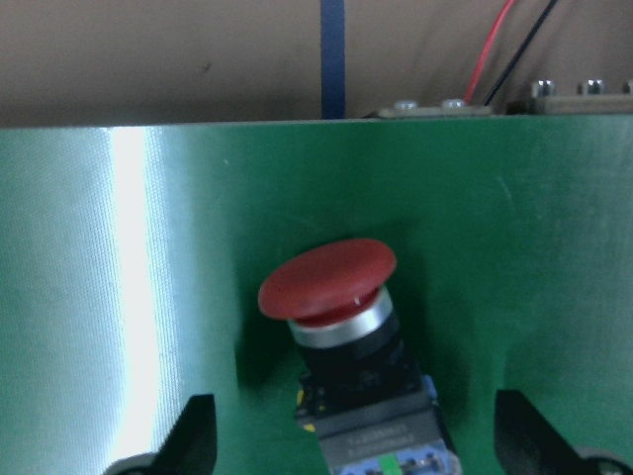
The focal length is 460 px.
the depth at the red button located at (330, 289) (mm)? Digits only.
125
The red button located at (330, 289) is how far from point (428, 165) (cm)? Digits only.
4.8
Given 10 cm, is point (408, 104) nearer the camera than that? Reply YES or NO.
NO
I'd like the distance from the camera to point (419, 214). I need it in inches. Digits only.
5.6
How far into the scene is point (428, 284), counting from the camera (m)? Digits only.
0.147
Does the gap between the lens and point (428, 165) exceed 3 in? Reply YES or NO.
YES
